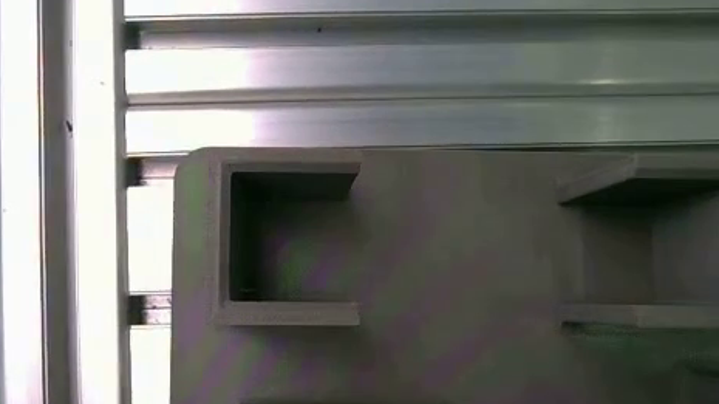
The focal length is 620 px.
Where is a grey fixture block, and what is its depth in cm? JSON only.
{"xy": [681, 232], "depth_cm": 15.9}
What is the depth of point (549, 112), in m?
0.180
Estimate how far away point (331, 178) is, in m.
0.141
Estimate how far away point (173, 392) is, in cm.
17.1
